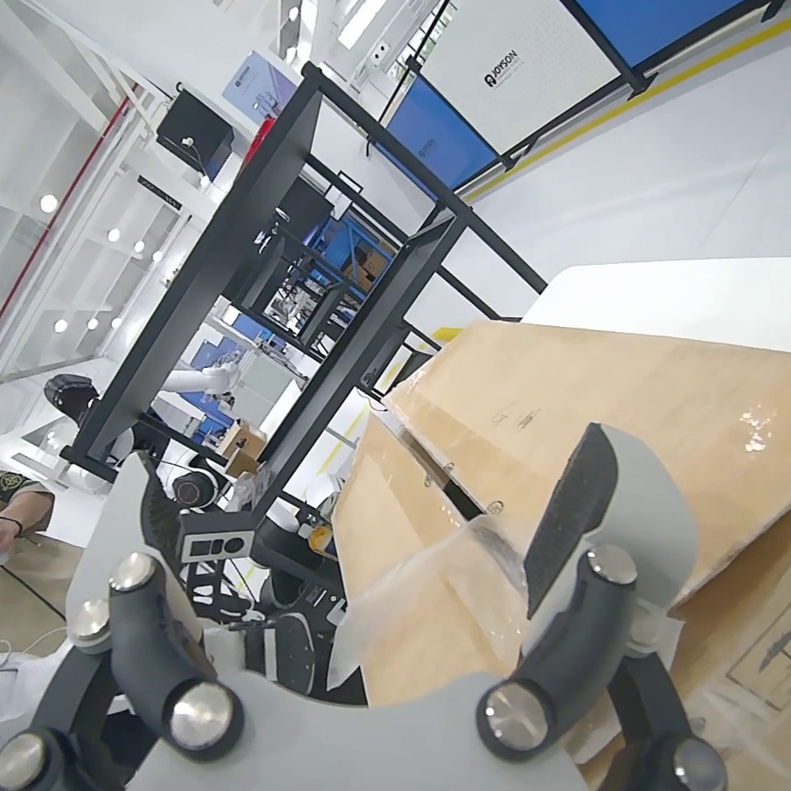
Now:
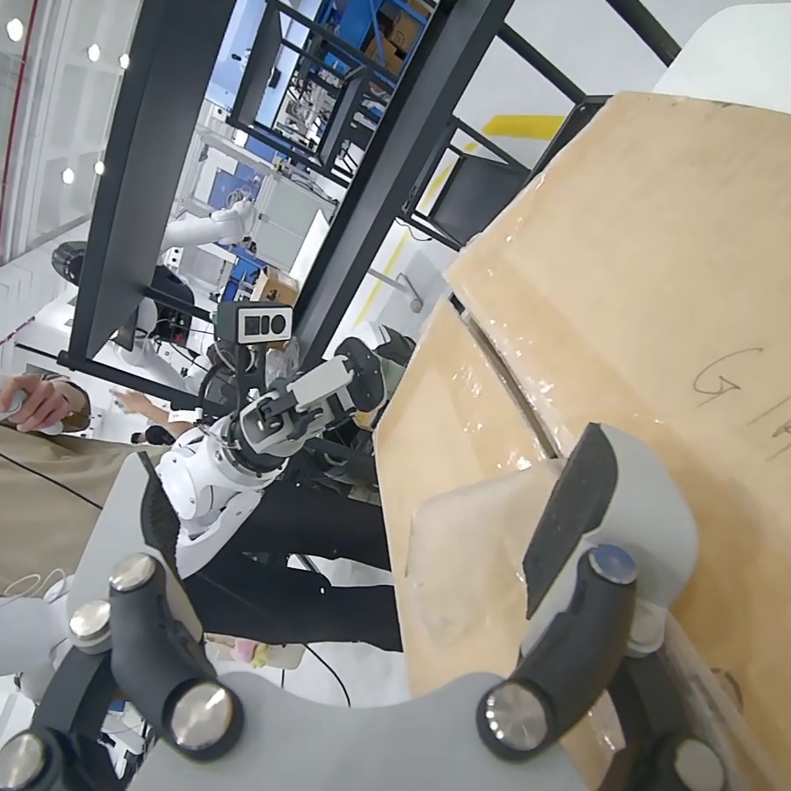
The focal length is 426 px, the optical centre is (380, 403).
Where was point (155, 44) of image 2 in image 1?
[213, 248]
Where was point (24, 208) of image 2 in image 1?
[8, 345]
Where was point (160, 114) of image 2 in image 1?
[201, 289]
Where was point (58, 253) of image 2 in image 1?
[53, 382]
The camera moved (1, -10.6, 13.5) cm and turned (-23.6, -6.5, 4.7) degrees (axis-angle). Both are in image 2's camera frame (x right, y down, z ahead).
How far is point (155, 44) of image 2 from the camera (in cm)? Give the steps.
Same point in image 1: (213, 248)
Lens distortion: too large to triangulate
Estimated depth ~ 44.2 cm
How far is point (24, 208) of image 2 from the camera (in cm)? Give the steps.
Same point in image 1: (8, 345)
Lens distortion: too large to triangulate
Estimated depth ~ 407.6 cm
